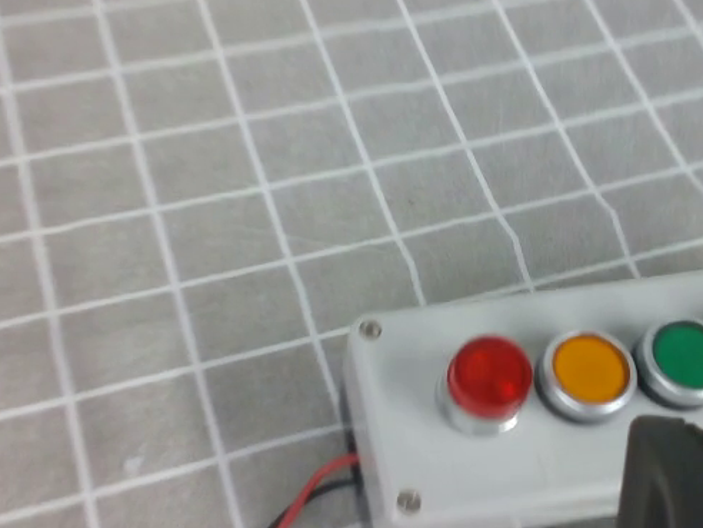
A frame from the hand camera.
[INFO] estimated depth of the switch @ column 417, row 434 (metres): 0.26
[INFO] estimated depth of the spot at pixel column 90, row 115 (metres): 0.40
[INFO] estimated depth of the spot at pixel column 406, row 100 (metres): 0.41
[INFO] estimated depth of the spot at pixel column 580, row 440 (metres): 0.26
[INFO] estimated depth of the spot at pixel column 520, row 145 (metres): 0.40
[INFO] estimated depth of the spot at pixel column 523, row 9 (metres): 0.45
